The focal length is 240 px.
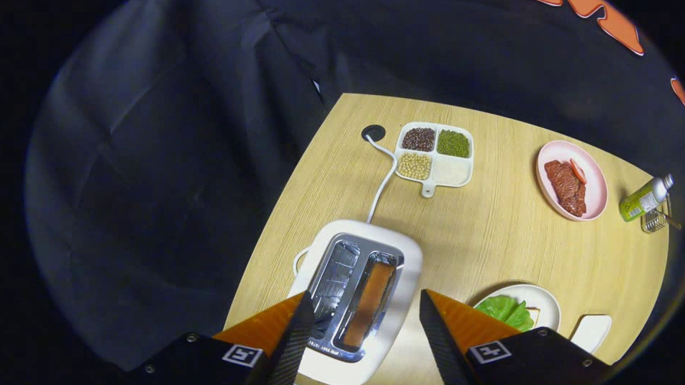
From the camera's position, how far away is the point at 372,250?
23.6 cm

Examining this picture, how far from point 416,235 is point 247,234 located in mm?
687

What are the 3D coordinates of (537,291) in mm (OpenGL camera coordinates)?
(303, -180, -244)

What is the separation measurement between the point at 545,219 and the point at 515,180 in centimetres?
11.1

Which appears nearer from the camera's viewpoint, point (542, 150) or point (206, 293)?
point (542, 150)

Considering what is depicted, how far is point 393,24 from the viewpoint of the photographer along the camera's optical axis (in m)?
0.461

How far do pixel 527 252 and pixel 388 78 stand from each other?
69.1 cm

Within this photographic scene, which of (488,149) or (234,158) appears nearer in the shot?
(488,149)

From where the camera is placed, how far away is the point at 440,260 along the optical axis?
347mm

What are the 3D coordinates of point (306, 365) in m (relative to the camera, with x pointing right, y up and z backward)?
(-0.046, -0.210, -0.184)

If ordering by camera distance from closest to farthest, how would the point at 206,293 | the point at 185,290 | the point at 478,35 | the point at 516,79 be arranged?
the point at 478,35
the point at 516,79
the point at 185,290
the point at 206,293

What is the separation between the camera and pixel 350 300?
22.0 cm

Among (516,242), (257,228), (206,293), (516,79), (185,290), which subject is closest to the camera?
(516,242)

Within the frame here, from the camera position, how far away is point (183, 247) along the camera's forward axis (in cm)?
61.1

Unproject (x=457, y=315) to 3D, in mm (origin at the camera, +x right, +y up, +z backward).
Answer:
(57, -72, -95)

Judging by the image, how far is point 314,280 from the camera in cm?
23.8

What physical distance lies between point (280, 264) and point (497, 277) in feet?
1.288

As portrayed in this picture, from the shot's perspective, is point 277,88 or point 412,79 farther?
point 277,88

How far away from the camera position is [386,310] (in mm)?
198

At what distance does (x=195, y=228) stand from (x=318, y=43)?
0.793 meters

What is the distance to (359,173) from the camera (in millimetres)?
475

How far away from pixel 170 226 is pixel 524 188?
905 mm

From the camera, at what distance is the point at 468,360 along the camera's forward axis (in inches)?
2.19
